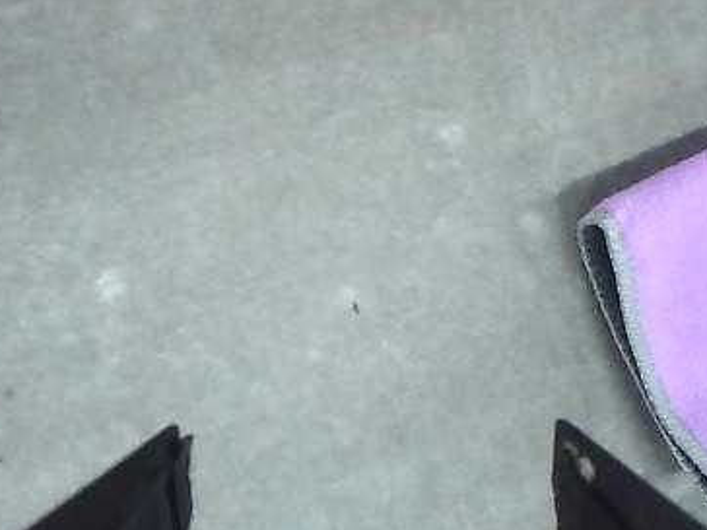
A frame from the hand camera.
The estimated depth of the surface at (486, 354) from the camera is 0.319 m.
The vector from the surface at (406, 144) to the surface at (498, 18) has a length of 0.059 m.
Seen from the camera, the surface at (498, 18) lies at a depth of 0.317 m.
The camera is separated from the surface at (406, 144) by 0.308 m.
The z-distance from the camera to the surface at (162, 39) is 0.284 m.
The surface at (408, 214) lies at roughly 0.309 m from the camera.
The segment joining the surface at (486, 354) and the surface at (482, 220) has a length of 0.049 m.
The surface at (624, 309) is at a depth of 0.314 m.
